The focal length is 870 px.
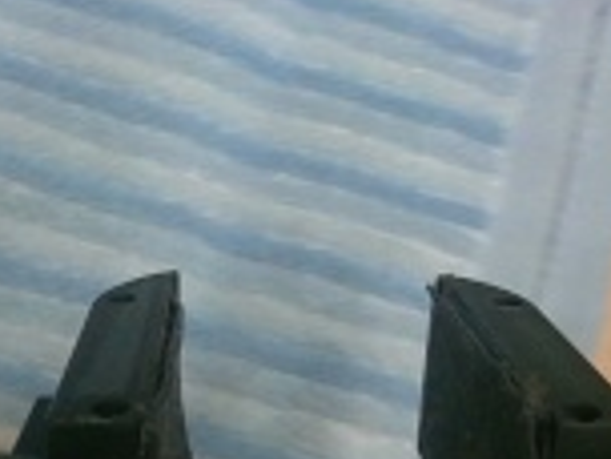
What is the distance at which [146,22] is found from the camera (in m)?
0.179

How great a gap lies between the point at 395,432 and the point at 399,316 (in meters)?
0.023

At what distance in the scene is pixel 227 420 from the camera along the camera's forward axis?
15.8cm

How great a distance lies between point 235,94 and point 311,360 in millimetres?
55

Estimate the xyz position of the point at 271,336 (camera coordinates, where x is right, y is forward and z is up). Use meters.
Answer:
(-0.007, 0.165, -0.020)

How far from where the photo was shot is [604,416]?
77 millimetres

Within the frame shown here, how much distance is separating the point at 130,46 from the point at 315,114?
0.130 feet

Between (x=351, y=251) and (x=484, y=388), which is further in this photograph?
(x=351, y=251)

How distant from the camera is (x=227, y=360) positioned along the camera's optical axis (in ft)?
0.530

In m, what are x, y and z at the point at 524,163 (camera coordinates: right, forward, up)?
(0.044, 0.186, 0.013)

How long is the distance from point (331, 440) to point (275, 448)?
0.011m

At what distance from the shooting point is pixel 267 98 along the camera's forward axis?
7.04 inches

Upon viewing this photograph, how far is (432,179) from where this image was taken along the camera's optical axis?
0.181 m

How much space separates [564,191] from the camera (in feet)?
0.609

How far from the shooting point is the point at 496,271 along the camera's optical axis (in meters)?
0.177

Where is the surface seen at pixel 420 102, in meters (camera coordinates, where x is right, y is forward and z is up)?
(0.023, 0.185, 0.025)

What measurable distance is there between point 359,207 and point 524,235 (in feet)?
0.112

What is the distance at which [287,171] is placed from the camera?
0.575 feet

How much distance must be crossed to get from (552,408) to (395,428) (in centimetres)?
8.9
